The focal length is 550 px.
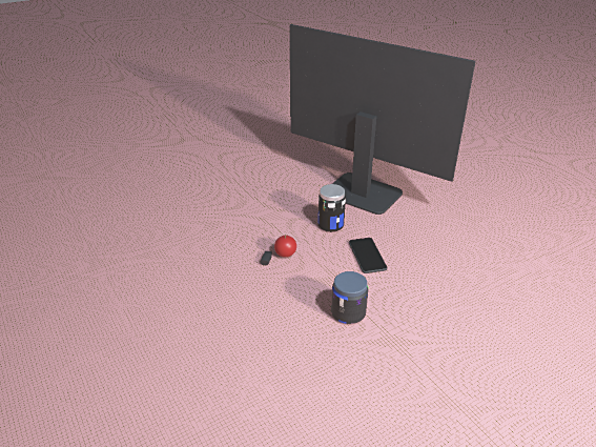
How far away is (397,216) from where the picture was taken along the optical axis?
5.531ft

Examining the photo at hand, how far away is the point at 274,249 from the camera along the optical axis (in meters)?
1.511

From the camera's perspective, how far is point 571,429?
1076 mm

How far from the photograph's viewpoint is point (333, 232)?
1615 mm

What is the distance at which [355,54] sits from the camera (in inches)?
61.27

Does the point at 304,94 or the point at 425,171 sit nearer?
the point at 425,171

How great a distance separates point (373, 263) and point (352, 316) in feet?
0.776

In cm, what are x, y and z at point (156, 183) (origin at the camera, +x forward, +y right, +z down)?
(184.5, -47.1, -13.3)

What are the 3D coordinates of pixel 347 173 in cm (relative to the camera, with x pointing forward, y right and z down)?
(188.1, 16.9, -17.2)

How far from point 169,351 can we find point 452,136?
925 mm

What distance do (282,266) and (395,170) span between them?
2.109ft

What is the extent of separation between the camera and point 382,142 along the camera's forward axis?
164.8cm

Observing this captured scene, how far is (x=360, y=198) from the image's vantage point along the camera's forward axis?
1750 millimetres

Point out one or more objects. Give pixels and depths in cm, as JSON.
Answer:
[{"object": "phone", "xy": [368, 256], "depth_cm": 151.3}, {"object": "jar", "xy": [349, 298], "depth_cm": 126.3}, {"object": "monitor", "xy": [378, 107], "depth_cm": 159.7}]

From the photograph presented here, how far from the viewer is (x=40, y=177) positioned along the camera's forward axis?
6.167 ft

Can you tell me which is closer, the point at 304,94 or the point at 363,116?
the point at 363,116

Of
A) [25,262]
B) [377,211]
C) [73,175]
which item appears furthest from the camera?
[73,175]

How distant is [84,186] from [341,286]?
1012mm
